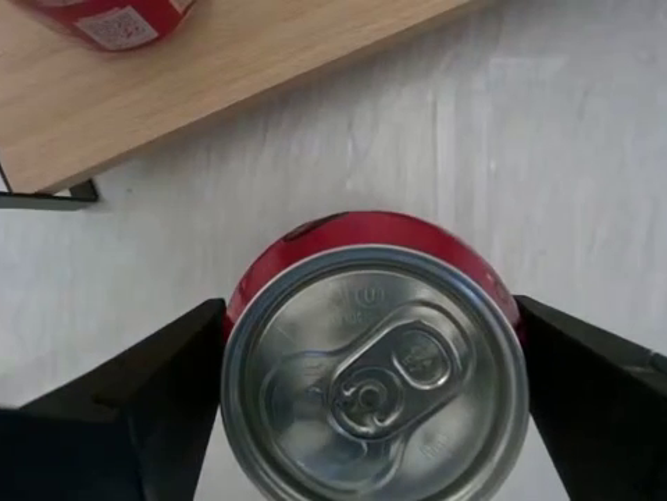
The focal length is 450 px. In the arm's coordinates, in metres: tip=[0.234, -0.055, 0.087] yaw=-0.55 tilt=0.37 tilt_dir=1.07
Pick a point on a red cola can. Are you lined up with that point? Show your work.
Red cola can: at (374, 377)
Where the gripper would land: (366, 325)
Gap right in the image ≈ 0.000 m
Gap up in the image ≈ -0.006 m
Image right, in the arm's axes = (cos(yaw), sin(yaw)) = (cos(-0.55), sin(-0.55)) = (0.853, -0.523)
Image up, in the arm's axes = (-sin(yaw), cos(yaw)) = (0.523, 0.853)
Move = gap right * image right + gap up * image up = 0.000 * (0.853, -0.523) + (-0.006) * (0.523, 0.853) = (-0.003, -0.005) m
Target = tip + move = (0.234, -0.055) + (-0.003, -0.005) = (0.231, -0.060) m
Length of the move = sqrt((-0.003)^2 + (-0.005)^2) = 0.006 m
Lined up (within 0.02 m)? 0.006 < 0.02, so yes
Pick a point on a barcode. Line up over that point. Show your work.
Barcode: at (118, 28)
Where the gripper would land: (366, 325)
Gap right in the image ≈ -0.068 m
Gap up in the image ≈ 0.080 m
Image right, in the arm's axes = (cos(yaw), sin(yaw)) = (cos(-0.55), sin(-0.55)) = (0.853, -0.523)
Image up, in the arm's axes = (-sin(yaw), cos(yaw)) = (0.523, 0.853)
Move = gap right * image right + gap up * image up = -0.068 * (0.853, -0.523) + 0.080 * (0.523, 0.853) = (-0.016, 0.104) m
Target = tip + move = (0.234, -0.055) + (-0.016, 0.104) = (0.218, 0.049) m
Length of the move = sqrt((-0.016)^2 + 0.104^2) = 0.105 m
Lined up already (within 0.02 m)? 0.105 >= 0.02, so no
